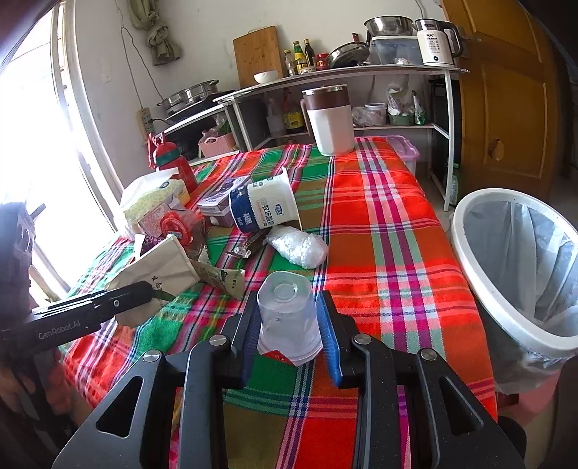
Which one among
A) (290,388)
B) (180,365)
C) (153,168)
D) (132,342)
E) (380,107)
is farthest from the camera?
(380,107)

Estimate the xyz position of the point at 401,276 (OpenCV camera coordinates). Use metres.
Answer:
(0.090, 0.026, 0.156)

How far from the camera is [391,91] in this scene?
0.799 m

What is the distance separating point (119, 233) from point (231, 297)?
37.5 cm

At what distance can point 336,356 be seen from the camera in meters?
0.071

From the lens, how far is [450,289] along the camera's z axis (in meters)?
0.131

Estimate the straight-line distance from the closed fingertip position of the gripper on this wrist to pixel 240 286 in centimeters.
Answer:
6.4

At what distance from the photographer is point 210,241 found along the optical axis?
265mm

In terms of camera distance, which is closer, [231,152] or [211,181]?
[211,181]

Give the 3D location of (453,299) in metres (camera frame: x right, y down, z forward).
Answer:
(0.120, 0.041, 0.124)

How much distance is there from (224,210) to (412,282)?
0.713ft

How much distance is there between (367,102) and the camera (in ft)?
3.501

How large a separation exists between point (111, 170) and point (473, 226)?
157.1cm

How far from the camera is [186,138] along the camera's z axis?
119.9 cm

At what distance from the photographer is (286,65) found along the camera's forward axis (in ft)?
3.331

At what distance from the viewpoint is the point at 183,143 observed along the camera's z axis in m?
1.214

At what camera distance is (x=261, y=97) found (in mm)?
1177

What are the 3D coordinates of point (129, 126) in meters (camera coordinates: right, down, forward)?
(-0.991, -0.730, 0.990)

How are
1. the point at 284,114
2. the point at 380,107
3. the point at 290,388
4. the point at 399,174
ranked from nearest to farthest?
the point at 290,388
the point at 399,174
the point at 380,107
the point at 284,114

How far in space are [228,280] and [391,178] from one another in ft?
0.812

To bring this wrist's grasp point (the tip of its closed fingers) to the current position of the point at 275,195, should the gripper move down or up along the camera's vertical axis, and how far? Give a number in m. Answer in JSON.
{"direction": "up", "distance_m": 0.079}

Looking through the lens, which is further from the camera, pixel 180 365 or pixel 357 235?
pixel 357 235

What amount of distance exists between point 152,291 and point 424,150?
148.0 cm

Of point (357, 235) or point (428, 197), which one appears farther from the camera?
point (428, 197)

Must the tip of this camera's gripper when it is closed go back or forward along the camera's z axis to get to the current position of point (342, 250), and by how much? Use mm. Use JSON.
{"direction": "forward", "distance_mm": 66}

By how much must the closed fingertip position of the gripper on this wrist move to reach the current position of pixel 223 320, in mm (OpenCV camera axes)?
(-51, 25, 35)

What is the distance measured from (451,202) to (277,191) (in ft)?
3.708
